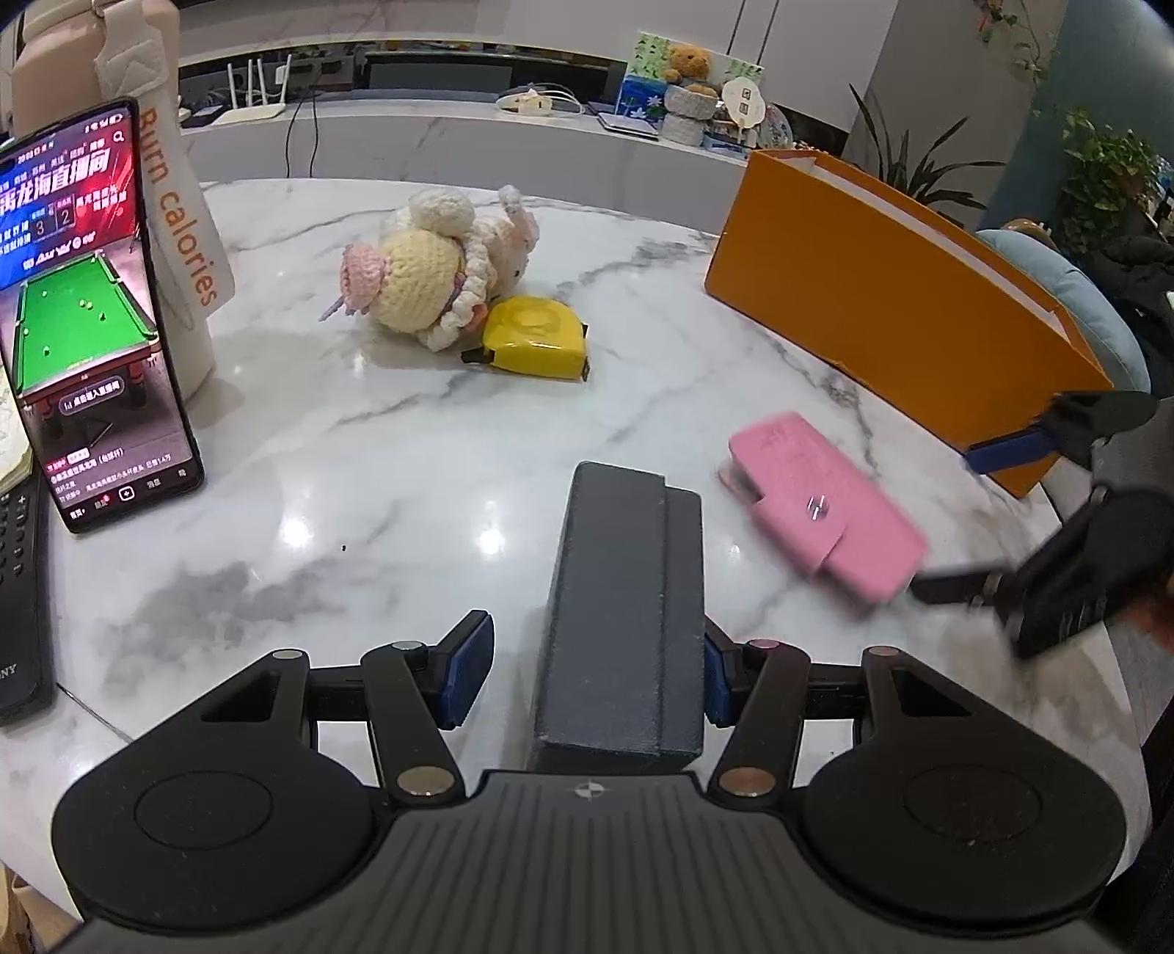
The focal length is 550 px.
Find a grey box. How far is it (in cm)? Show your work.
Position in the image: (624, 610)
Endpoints: (548, 615), (705, 631)
Span in the image = sqrt((705 - 548)^2 + (631 - 615)^2) = 158 px
True span: about 3.3 cm
Distance = focal length * true span / span in the image = 550 * 3.3 / 158 = 11.5 cm
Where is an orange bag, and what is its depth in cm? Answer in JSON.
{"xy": [903, 309], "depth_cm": 30.3}
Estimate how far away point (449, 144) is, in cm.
112.7
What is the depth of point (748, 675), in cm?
10.0
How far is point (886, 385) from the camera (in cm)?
34.0
